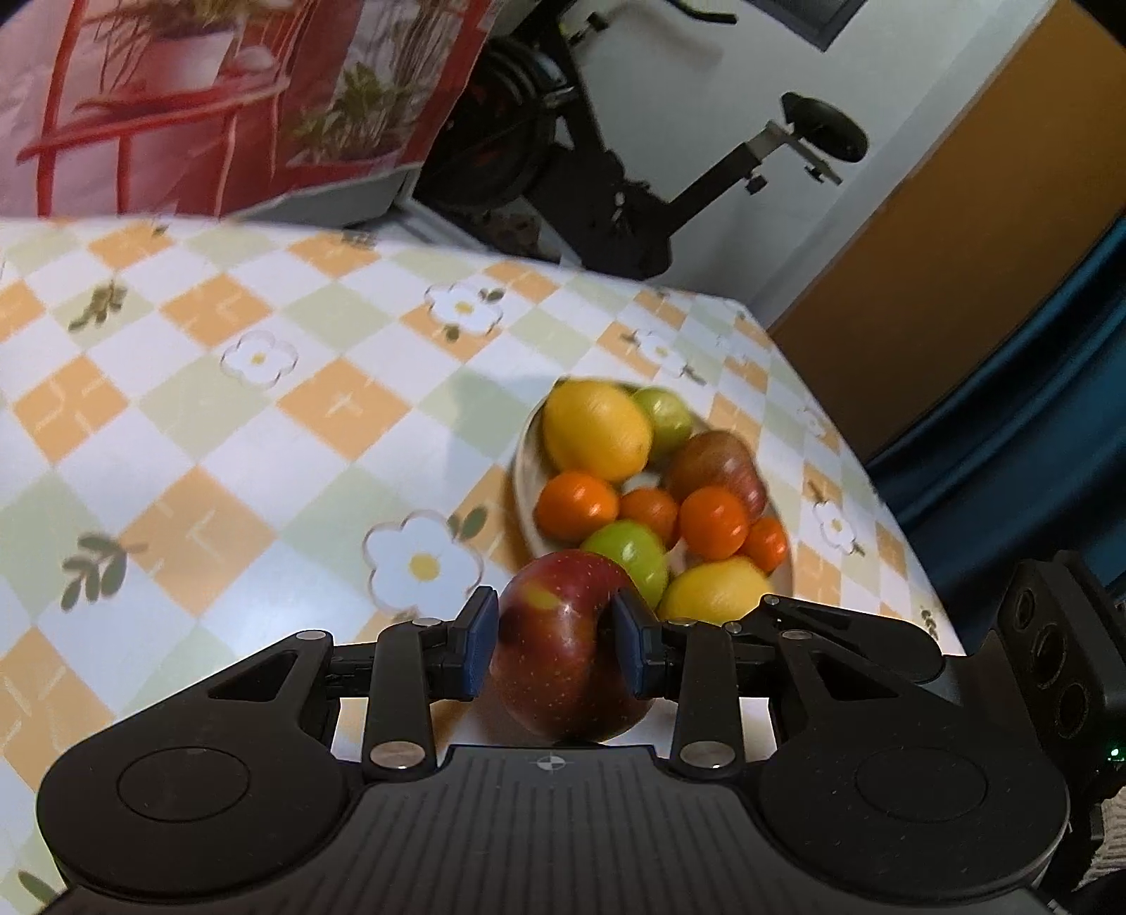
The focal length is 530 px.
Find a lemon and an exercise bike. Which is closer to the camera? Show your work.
Lemon: at (596, 430), depth ≈ 26.7 cm
Exercise bike: at (498, 150), depth ≈ 110.8 cm
Comparison: 26.7 < 110.8
Answer: lemon
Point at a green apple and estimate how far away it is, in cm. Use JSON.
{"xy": [631, 545], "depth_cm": 23.5}
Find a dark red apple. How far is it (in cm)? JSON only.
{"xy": [557, 678], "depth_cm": 14.2}
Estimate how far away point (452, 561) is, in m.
0.24
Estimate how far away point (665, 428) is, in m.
0.32
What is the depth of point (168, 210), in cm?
56.1
